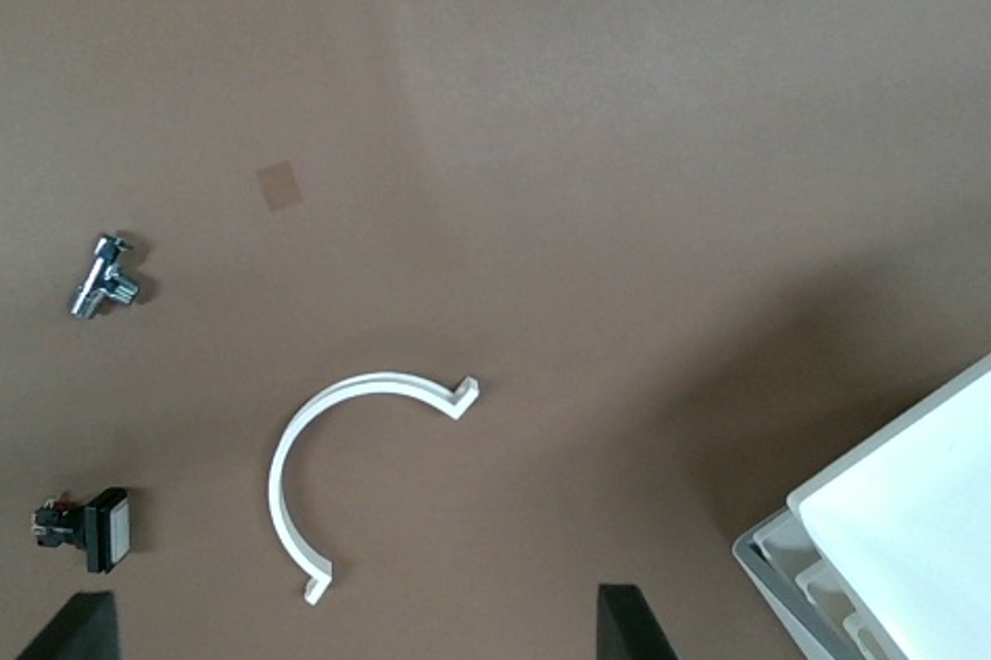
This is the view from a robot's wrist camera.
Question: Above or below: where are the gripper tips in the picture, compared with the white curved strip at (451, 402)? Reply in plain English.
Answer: The gripper tips appear below the white curved strip at (451, 402) in the picture.

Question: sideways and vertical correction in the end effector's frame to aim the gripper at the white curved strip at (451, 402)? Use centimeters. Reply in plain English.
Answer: Aligning the claw with the white curved strip at (451, 402) in the gripper frame takes 3.6 centimeters to the right and 4.6 centimeters down.

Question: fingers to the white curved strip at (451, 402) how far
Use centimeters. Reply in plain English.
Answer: The white curved strip at (451, 402) lies roughly 40.3 centimeters from the fingertips.

